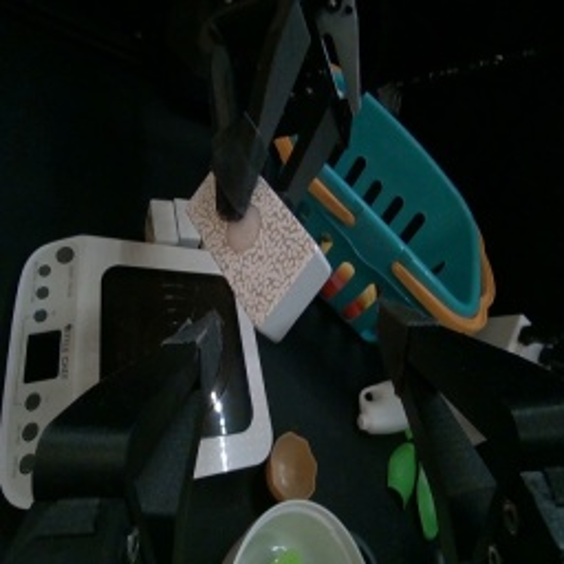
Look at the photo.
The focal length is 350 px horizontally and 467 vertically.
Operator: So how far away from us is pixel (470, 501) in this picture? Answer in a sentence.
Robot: Measured from the camera, pixel (470, 501) is 100 mm away.
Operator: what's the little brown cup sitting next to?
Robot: It's between the white cooktop-like panel and the pale bowl at the bottom of the frame.
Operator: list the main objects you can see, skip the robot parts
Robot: A white cooktop-like panel, a speckled white block, a teal and orange basket, a small brown cup, a pale bowl, a small white item and some green pieces.
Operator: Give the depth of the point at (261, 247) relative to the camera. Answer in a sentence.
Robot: The point at (261, 247) has a depth from the camera of 158 mm.
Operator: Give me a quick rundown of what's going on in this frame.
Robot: A dark surface holds what looks like a white toy cooktop, a teal basket with orange trim, and some small toy-like items. Black gripper fingers reach in from the bottom, and another dark robot arm at the top is at a white block with a speckled face.
